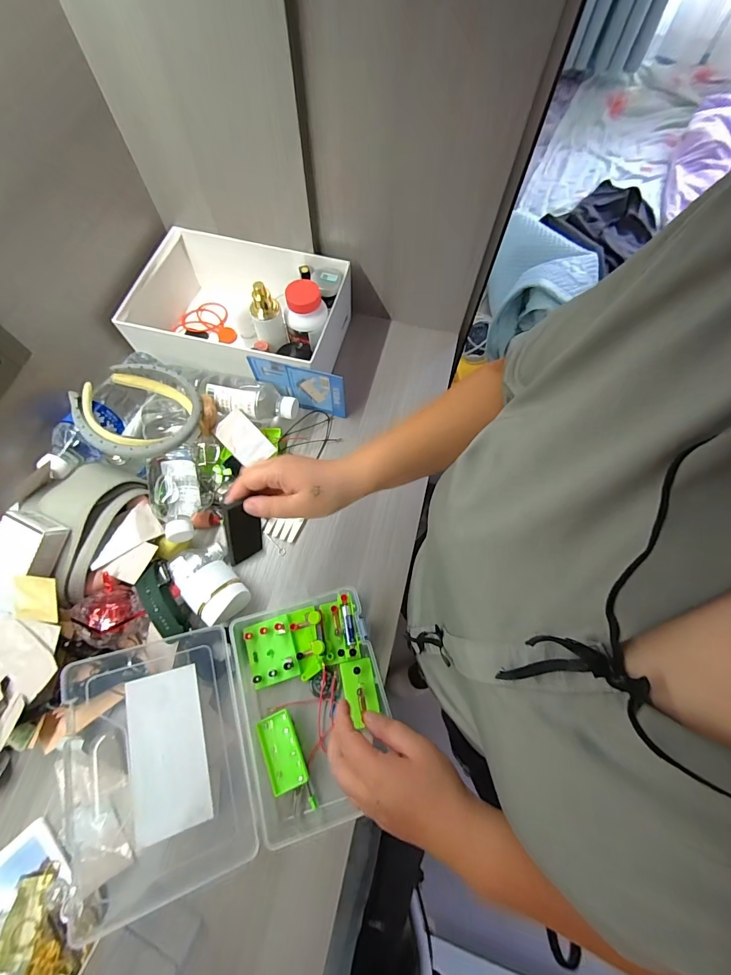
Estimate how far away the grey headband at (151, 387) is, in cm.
52.7
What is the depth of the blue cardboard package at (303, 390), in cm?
58.0
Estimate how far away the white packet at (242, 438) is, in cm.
55.3
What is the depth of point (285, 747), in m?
0.429
